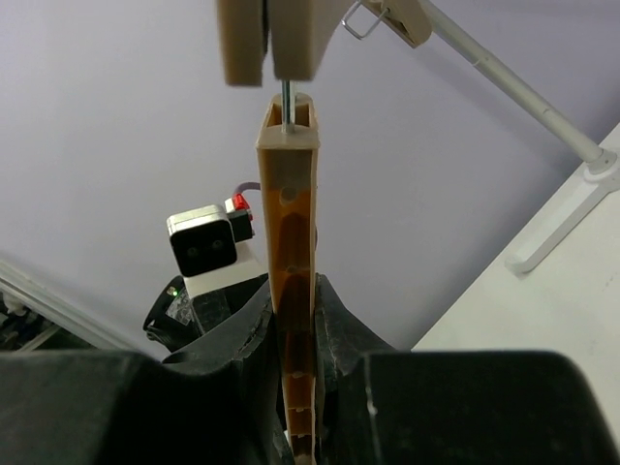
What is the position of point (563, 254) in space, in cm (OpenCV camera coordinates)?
(34.2, 2.6, 51.6)

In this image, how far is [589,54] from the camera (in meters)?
0.59

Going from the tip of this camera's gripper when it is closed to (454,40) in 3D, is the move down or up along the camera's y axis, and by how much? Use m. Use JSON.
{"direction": "up", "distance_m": 0.254}

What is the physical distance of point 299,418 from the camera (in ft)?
0.42

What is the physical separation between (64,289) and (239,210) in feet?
2.10

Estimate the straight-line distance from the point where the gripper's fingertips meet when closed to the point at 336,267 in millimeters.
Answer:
562

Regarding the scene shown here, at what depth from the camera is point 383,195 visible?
26.13 inches

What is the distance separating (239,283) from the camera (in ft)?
0.88

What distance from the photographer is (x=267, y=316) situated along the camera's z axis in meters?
0.10

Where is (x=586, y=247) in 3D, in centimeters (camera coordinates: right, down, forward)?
(35.5, 1.6, 48.9)

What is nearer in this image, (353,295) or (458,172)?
(458,172)

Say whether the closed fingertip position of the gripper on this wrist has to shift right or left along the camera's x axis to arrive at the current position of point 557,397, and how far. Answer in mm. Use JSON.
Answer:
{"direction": "right", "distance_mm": 25}

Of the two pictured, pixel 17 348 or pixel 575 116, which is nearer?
pixel 575 116

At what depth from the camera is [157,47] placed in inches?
23.71

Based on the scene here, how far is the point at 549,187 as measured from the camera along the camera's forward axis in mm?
645

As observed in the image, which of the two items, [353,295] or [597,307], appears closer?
[597,307]

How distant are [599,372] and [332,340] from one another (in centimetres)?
42.7

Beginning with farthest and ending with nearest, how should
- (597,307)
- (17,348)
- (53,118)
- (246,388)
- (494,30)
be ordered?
(17,348) → (53,118) → (494,30) → (597,307) → (246,388)

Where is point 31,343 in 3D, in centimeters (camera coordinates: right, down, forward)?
(-162.6, 62.7, 219.4)

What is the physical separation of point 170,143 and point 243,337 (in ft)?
2.05

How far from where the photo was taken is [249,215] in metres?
0.28

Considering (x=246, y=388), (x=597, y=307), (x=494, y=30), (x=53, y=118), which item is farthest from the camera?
(x=53, y=118)

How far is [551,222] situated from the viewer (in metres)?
0.54

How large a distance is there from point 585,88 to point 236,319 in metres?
0.72

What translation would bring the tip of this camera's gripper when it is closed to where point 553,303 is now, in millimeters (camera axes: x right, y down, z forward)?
(312, 67, 331)

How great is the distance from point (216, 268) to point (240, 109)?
0.42 meters

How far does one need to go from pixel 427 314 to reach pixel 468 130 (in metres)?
0.34
